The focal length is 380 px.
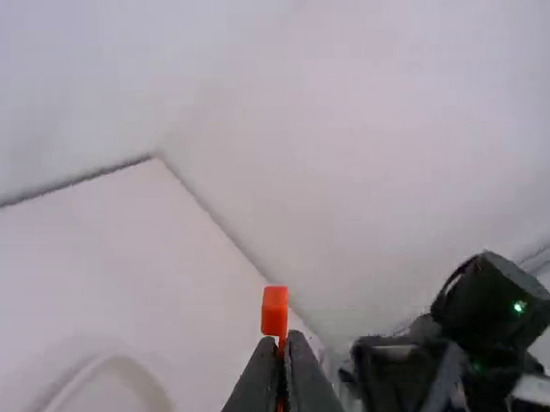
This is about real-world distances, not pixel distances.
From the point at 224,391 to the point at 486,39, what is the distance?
87.6cm

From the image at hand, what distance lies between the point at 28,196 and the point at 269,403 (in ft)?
2.219

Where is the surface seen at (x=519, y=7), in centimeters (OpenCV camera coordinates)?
(49.8, -40.5, 76.1)

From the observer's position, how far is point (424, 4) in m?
0.792

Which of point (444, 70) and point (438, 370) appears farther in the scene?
point (444, 70)

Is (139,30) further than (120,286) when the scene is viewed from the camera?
No

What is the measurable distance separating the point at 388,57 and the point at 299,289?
62.1 cm

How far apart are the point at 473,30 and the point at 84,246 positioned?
34.24 inches

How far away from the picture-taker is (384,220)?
93.0 cm

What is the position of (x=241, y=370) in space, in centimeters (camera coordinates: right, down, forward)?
(-6.5, 32.5, 73.1)

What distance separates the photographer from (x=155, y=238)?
2.548 feet

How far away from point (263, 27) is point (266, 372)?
0.868 meters

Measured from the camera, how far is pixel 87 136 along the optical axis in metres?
0.616

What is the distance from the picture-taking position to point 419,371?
217mm

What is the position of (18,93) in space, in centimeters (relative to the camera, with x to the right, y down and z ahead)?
(-27.6, -12.1, 40.8)

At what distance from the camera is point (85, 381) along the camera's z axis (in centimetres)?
47.5

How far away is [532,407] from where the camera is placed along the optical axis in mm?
219

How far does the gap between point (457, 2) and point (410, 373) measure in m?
0.822

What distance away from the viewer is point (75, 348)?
501mm

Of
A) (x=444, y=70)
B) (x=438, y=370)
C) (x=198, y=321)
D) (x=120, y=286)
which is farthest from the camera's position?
(x=444, y=70)

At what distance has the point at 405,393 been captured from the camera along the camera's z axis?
21.5 centimetres

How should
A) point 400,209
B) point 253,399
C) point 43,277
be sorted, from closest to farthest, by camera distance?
point 253,399 → point 43,277 → point 400,209

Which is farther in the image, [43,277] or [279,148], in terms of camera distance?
[279,148]
